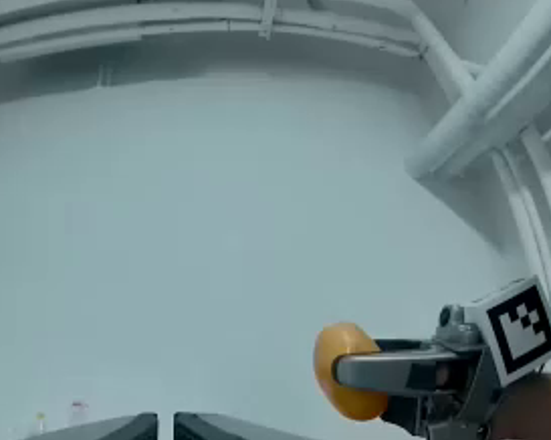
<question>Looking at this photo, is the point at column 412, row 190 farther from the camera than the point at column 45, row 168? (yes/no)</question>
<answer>Yes</answer>
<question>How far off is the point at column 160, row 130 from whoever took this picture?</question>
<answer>~1.56 m</answer>
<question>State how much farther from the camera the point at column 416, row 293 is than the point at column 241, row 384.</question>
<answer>~0.42 m</answer>
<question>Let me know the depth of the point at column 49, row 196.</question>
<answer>~1.22 m</answer>
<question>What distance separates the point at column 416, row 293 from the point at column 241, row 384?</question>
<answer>~0.97 m</answer>
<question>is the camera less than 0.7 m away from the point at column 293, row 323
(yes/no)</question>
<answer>No</answer>
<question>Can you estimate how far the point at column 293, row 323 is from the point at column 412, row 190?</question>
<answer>~1.08 m</answer>
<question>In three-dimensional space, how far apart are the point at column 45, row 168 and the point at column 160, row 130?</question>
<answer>~0.66 m</answer>
